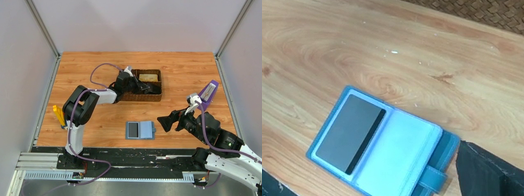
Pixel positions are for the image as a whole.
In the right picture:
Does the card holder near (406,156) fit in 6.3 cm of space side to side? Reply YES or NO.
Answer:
NO
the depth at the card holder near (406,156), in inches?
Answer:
The camera is 14.4 in from the card holder near (406,156).
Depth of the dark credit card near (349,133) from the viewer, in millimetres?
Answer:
414 mm, roughly.
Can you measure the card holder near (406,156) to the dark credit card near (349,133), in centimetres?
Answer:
Close to 8.1 cm.
